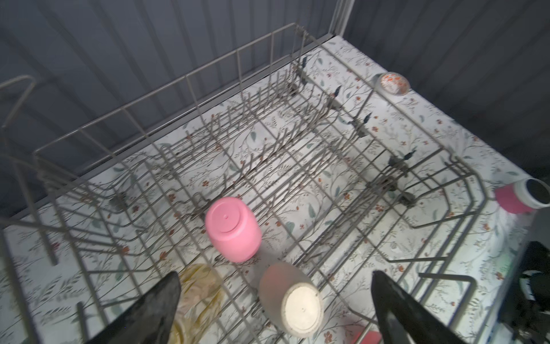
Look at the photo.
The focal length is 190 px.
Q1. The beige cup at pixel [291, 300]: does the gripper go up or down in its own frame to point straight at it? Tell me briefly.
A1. The gripper should go down.

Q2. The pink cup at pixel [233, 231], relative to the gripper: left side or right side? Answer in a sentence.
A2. The pink cup at pixel [233, 231] is positioned to the gripper's left.

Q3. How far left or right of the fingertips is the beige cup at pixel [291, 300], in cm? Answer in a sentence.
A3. The sideways correction needed to align the end effector with the beige cup at pixel [291, 300] is 2.0cm right.

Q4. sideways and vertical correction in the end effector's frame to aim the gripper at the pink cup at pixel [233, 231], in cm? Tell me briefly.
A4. It's 5.1cm left and 8.9cm down.

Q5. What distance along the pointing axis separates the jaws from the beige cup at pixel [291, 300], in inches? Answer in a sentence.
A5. Measured along the approach axis, the fingertips are short of the beige cup at pixel [291, 300] by 3.0in.

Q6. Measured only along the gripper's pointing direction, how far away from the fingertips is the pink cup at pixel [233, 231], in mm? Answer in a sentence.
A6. The axial distance from the jaws to the pink cup at pixel [233, 231] is 132mm.

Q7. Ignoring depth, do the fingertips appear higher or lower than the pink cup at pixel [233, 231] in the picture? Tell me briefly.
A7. The fingertips are lower in the picture.

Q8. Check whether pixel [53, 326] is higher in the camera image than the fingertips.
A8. No.

